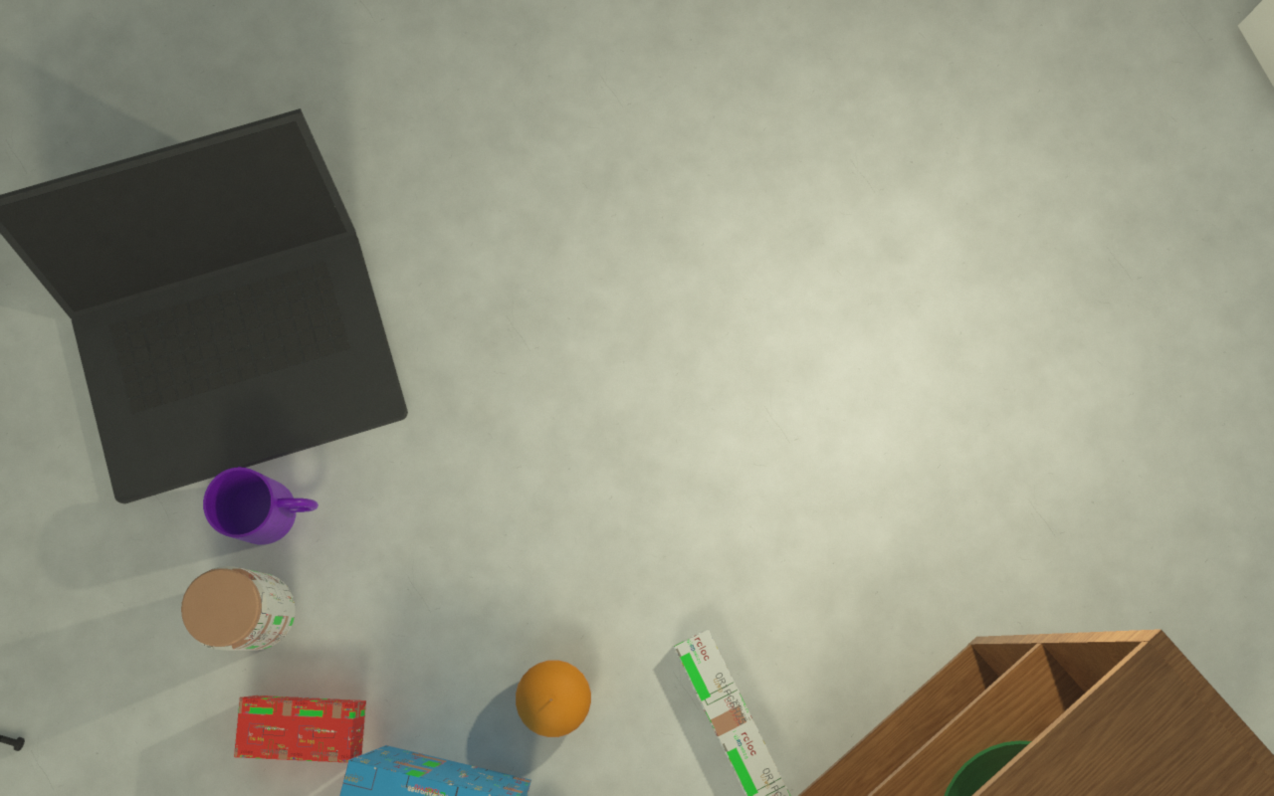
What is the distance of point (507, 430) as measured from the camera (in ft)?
5.342

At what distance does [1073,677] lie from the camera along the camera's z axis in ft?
4.246

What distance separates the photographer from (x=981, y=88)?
1.709m

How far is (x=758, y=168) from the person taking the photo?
168.8 cm

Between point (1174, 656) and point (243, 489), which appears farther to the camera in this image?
point (243, 489)

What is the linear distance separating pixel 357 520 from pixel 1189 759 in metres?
0.947

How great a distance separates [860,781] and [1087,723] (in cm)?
55.9

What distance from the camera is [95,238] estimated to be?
1539mm

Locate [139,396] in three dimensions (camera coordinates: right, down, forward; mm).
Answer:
(-583, -2, 1620)

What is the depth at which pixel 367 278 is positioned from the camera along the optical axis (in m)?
1.648

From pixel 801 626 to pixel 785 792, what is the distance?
0.613 feet

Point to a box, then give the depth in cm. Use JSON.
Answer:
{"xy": [300, 728], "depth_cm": 149.6}

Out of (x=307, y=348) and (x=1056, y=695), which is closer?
(x=1056, y=695)

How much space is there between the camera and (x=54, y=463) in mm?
1617

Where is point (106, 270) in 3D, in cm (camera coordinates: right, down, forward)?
(-60.8, -14.7, 158.6)

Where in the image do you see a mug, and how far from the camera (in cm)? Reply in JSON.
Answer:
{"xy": [250, 504], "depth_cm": 160.6}

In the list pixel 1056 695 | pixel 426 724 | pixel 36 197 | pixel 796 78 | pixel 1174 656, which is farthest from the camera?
pixel 796 78

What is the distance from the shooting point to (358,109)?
1.698m

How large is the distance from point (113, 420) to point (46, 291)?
0.610 feet
